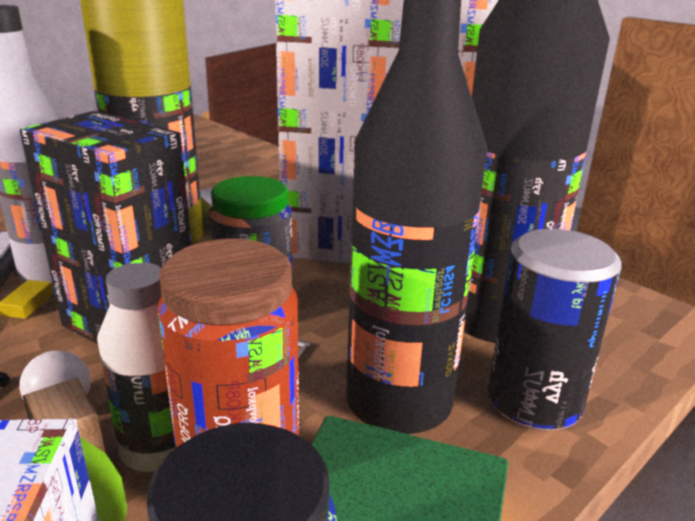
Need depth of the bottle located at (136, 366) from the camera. Approx. 35.2 cm
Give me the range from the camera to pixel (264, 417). Approx. 31.7 cm
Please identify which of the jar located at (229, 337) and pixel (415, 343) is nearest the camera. The jar located at (229, 337)
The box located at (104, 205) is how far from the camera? Approx. 42.4 cm
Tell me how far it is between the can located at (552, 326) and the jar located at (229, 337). Approx. 20.3 cm
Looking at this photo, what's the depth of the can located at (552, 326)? Approx. 38.8 cm
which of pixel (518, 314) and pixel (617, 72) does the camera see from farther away Pixel (617, 72)
